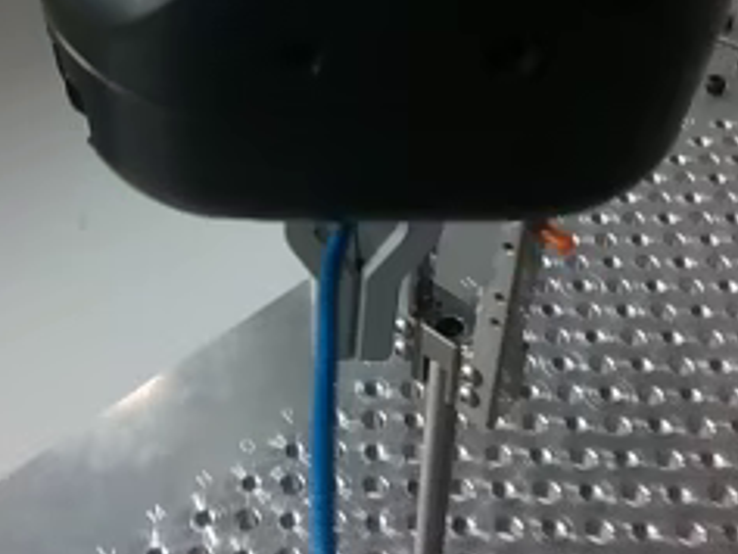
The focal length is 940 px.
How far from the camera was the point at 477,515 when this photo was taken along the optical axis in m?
0.316

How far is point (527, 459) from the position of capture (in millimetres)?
333

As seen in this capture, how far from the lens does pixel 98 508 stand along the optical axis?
1.030ft

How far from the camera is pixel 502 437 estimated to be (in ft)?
1.114

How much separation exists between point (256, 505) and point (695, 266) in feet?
0.691

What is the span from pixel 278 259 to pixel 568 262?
1.098 m

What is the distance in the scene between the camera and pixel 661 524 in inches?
12.42

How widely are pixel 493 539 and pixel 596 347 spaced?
97 mm

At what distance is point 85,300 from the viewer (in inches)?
55.43

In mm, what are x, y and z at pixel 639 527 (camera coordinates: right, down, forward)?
(87, 81, 316)

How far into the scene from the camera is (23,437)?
48.26 inches

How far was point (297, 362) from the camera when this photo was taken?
364mm

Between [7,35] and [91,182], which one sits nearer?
[91,182]

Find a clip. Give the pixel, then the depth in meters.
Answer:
(437, 474), 0.240 meters

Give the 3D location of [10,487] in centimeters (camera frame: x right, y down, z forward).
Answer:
(-12.4, 7.3, 31.9)

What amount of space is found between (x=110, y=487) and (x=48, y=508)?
2.2 cm

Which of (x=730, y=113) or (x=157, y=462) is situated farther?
(x=730, y=113)

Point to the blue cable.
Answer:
(328, 427)

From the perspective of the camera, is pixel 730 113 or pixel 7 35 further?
pixel 7 35
